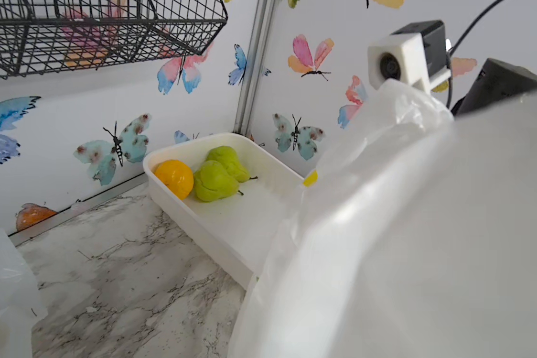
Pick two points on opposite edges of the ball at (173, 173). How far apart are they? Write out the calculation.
Actual size ~ 6.5 cm
Endpoints: (162, 162), (191, 190)
Apparent size = sqrt((191 - 162)**2 + (190 - 162)**2) = 40 px
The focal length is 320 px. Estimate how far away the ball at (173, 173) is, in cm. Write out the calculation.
Distance = focal length * actual size / apparent size = 320 * 6.5 / 40 = 52.0 cm
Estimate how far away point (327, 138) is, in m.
0.807
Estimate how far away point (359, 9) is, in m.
0.660
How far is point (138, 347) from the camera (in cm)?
39.3
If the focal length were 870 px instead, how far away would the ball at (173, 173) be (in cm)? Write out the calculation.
Distance = focal length * actual size / apparent size = 870 * 6.5 / 40 = 141.4 cm
